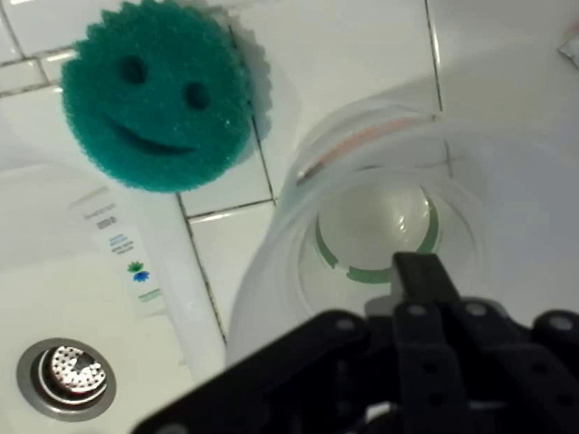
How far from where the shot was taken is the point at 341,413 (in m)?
0.121

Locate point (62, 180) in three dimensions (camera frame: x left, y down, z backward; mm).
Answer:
(217, -34, -513)

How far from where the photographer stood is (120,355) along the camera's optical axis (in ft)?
1.935

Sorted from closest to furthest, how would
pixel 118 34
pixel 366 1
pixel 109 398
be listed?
pixel 118 34 < pixel 366 1 < pixel 109 398

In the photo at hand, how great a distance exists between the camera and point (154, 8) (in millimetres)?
261

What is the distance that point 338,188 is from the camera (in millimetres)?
313

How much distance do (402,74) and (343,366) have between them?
0.224m

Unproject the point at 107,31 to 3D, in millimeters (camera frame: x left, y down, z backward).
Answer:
(88, -91, -262)

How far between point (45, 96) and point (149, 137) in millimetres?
83

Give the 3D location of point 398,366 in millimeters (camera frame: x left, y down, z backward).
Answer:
(-21, 29, -96)

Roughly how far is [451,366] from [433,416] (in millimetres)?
16

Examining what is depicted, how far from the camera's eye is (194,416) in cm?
9.1

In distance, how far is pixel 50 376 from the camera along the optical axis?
0.615 m

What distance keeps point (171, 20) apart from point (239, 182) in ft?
0.329

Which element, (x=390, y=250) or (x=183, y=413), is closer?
(x=183, y=413)

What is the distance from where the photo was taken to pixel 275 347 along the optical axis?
0.111 meters

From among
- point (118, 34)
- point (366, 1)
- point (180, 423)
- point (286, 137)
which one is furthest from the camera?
point (286, 137)

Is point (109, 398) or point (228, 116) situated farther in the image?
point (109, 398)

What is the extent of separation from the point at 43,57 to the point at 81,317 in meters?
0.346

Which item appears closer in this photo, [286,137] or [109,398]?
[286,137]

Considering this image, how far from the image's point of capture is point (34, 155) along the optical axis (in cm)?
32.6

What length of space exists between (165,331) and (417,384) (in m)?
0.508

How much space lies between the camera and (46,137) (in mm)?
320
